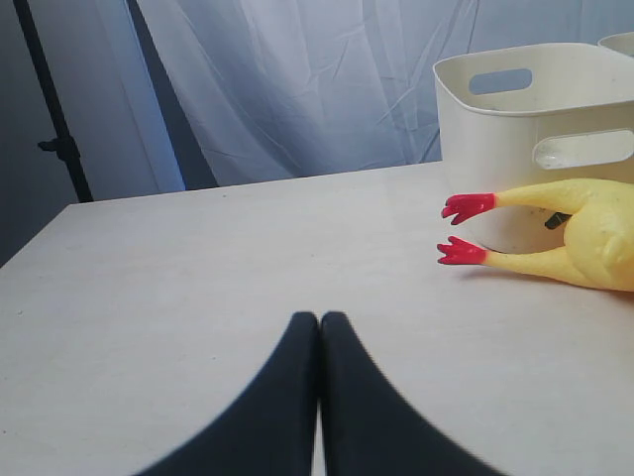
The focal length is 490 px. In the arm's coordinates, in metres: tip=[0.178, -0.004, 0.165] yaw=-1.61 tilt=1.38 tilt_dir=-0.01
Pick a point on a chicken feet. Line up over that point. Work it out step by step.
Chicken feet: at (466, 208)
Where the gripper would land: below the picture
Gap right in the picture ≈ 0.110 m
Gap up in the picture ≈ 0.269 m
Picture right, in the arm's axes = (cos(yaw), sin(yaw)) = (cos(-1.61), sin(-1.61)) = (-0.039, -0.999)
Picture up, in the arm's axes = (-sin(yaw), cos(yaw)) = (0.999, -0.039)
Move = gap right × picture right + gap up × picture up = 0.110 × (-0.039, -0.999) + 0.269 × (0.999, -0.039) = (0.264, -0.120) m
Target = tip + move = (0.178, -0.004) + (0.264, -0.120) = (0.442, -0.124) m
Length of the move = √(0.264² + (-0.120)²) = 0.290 m
Lined up to begin with (within 0.02 m)? 0.290 ≥ 0.02, so no
